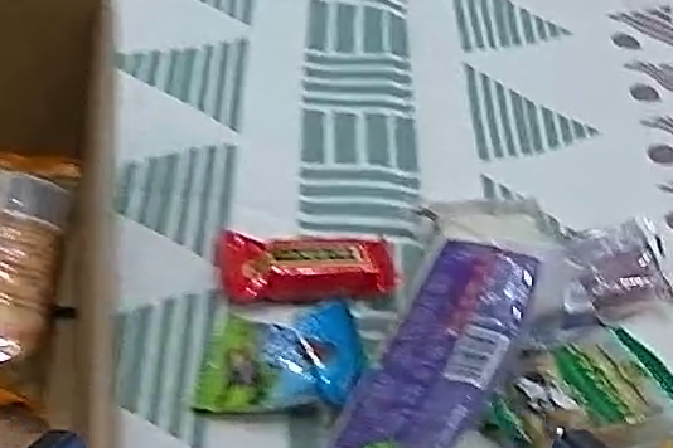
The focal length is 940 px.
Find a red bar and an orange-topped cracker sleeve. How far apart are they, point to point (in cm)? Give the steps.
Red bar: at (306, 264), depth ~ 36.8 cm
Orange-topped cracker sleeve: at (4, 264), depth ~ 31.3 cm
Offset in the image plane ~ 10.4 cm
Depth offset = 36.8 - 31.3 = 5.5 cm
Total distance = sqrt(offset in the image plane**2 + depth offset**2) = sqrt(10.4**2 + 5.5**2) = 11.8 cm
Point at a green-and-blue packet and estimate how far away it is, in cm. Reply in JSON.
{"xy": [287, 359], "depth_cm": 32.6}
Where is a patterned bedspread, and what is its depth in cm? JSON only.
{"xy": [584, 13], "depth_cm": 55.2}
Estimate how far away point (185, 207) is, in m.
0.394
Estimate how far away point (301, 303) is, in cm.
37.2
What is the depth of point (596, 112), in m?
0.493
